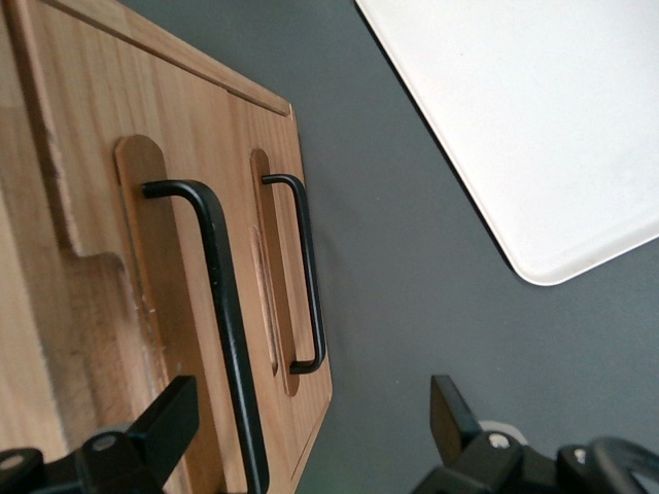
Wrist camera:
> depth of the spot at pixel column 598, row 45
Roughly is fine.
14 inches
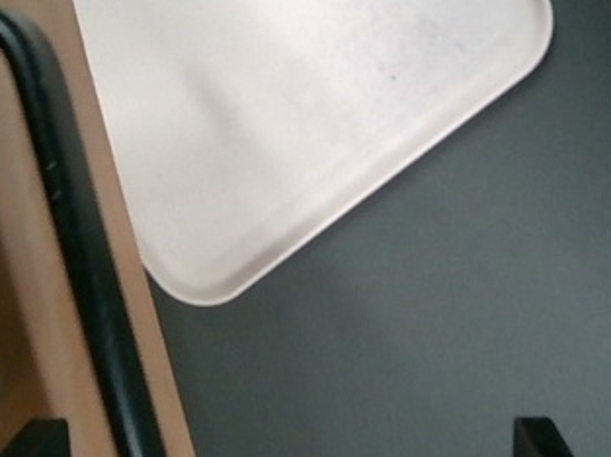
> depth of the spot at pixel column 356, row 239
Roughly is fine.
17 inches
